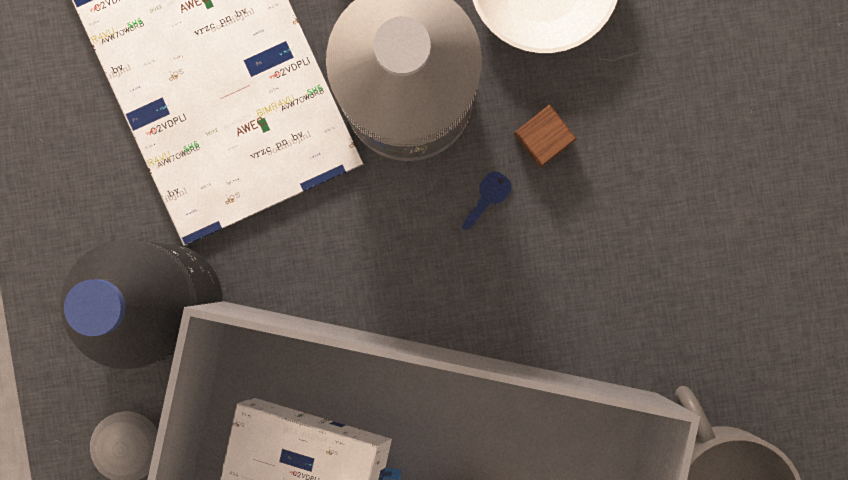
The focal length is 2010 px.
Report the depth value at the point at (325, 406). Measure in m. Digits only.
1.36
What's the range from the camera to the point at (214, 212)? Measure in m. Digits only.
1.35
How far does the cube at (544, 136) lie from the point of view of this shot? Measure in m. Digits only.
1.34
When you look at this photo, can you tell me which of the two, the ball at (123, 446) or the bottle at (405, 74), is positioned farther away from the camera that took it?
ball
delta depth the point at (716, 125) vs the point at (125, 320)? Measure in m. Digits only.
0.27
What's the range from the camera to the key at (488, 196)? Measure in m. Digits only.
1.36
